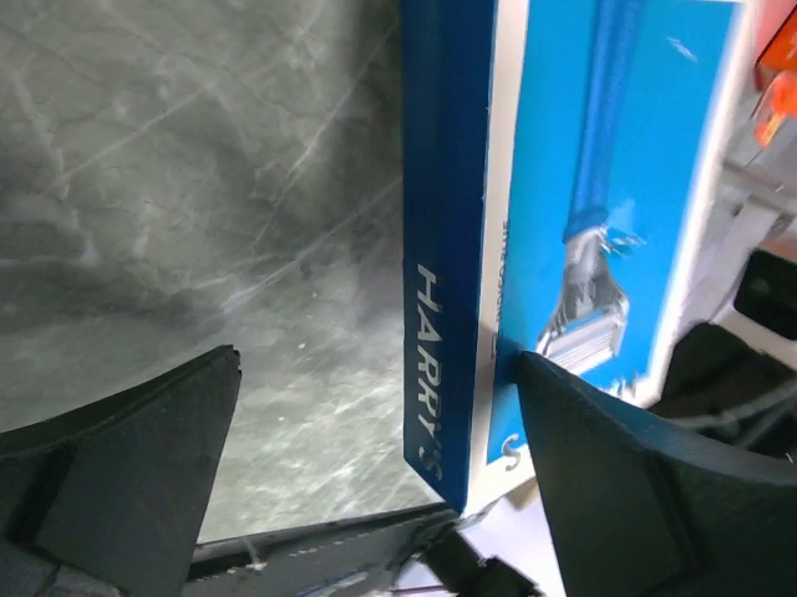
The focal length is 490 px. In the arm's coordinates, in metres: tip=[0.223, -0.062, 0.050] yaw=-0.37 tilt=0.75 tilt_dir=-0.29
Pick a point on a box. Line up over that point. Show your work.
Box: at (507, 204)
Spot straight below the gripper: (293, 281)
Offset right in the picture ≈ 0.029 m
Offset up in the picture ≈ 0.052 m
Picture right, in the arm's axes = (cos(yaw), sin(yaw)) = (cos(-0.37), sin(-0.37)) = (0.932, -0.362)
Picture up, in the arm's axes = (-sin(yaw), cos(yaw)) = (0.362, 0.932)
Move = offset right × picture right + offset up × picture up = 0.029 × (0.932, -0.362) + 0.052 × (0.362, 0.932) = (0.046, 0.038) m
New position = tip + move = (0.223, -0.062) + (0.046, 0.038) = (0.269, -0.024) m
Distance to move = √(0.046² + 0.038²) = 0.060 m
Already lined up (within 0.02 m)? 0.060 ≥ 0.02, so no
